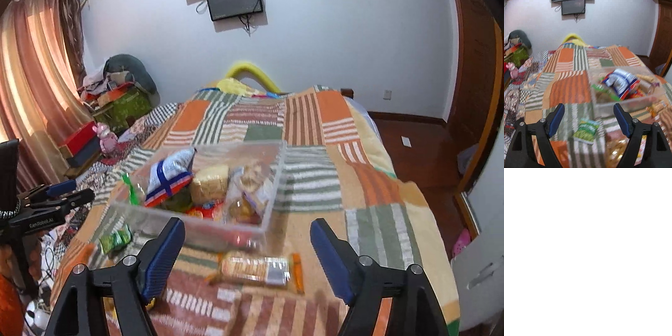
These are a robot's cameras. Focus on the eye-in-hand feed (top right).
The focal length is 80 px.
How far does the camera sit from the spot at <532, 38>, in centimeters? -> Maybe 108.5 centimeters.
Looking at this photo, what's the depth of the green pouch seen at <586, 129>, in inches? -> Estimated at 7.2 inches.
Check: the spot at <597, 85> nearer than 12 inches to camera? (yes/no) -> Yes
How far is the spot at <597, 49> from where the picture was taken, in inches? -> Somewhere near 28.2 inches.
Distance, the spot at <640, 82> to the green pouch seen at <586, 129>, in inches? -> About 9.4 inches.
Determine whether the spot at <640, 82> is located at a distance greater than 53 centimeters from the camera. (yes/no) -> No
